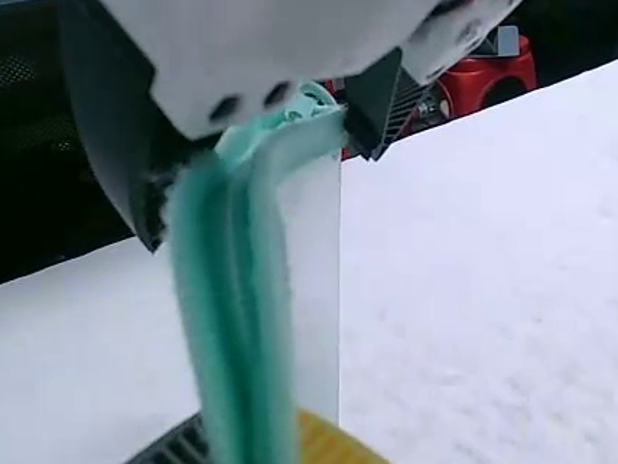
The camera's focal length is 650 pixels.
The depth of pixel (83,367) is 402 mm.
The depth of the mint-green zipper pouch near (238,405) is 110 mm.
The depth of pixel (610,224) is 459 mm.
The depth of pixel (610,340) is 369 mm.
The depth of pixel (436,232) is 478 mm.
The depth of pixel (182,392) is 374 mm.
